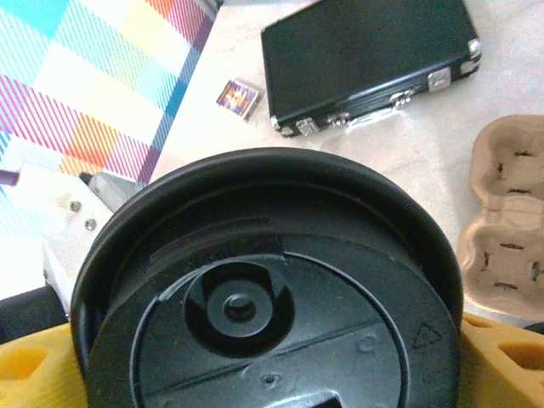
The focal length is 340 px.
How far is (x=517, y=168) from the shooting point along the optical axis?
39.3cm

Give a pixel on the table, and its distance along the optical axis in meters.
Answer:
(409, 161), 0.483 meters

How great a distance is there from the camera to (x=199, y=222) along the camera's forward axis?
63 mm

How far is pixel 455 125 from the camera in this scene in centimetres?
46.4

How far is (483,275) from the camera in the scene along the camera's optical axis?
1.262ft

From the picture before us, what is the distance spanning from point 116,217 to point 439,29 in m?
0.510

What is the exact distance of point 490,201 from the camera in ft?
1.199

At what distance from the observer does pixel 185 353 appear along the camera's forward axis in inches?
2.44

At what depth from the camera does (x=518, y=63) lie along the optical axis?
44.4 centimetres

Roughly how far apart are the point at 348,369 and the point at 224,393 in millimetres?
25

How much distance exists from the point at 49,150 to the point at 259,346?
68.7cm

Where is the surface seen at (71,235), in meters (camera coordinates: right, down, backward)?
(-0.101, 0.016, -0.171)

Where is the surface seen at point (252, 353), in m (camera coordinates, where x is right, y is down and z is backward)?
(-0.003, 0.029, -0.064)

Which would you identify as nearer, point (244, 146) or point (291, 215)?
point (291, 215)

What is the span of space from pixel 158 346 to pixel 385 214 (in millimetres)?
51

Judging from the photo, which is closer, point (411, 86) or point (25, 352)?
point (25, 352)

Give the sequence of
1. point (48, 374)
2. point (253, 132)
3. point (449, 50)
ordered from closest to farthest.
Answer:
point (48, 374) → point (449, 50) → point (253, 132)

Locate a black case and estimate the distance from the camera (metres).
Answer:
[365, 59], 0.479 metres

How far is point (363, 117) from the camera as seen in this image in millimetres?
520
